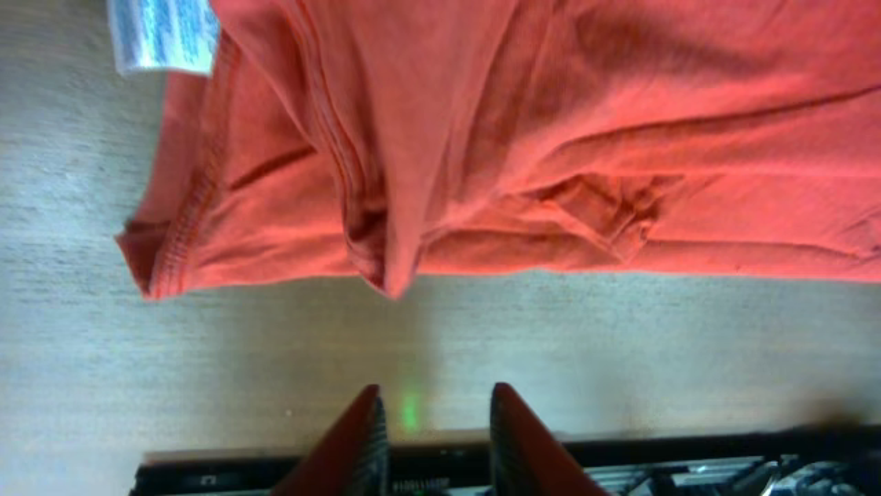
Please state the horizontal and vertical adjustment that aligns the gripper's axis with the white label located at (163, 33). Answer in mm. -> Left 76mm; up 72mm
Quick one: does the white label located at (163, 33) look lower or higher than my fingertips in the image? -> Higher
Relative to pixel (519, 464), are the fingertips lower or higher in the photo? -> Higher
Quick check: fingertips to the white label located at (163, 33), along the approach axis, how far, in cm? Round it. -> 6cm
